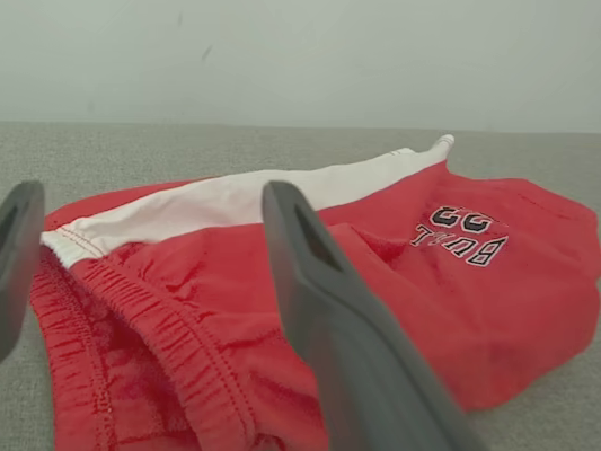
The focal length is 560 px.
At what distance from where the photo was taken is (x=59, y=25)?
473 mm

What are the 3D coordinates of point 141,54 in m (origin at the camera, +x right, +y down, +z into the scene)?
(-0.156, -0.171, 0.525)

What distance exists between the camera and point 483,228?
0.339 meters

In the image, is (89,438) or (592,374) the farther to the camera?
(592,374)

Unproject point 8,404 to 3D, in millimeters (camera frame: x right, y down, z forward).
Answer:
(-106, 68, 195)

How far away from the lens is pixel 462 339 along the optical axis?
231 mm

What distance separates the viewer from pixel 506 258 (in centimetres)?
31.2

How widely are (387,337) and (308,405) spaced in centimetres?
12.1

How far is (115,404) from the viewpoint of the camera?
18.4 centimetres

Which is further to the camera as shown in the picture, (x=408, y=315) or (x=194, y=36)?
(x=194, y=36)

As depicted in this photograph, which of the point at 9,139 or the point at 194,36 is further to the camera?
the point at 194,36

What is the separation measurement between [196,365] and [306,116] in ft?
1.635

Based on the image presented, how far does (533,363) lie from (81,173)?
24.5 centimetres

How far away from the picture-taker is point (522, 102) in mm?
751

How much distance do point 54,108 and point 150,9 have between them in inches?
5.70

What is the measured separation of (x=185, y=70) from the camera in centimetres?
55.4

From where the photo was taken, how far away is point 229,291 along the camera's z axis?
0.676ft

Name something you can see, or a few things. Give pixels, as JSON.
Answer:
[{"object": "shorts", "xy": [440, 302]}]
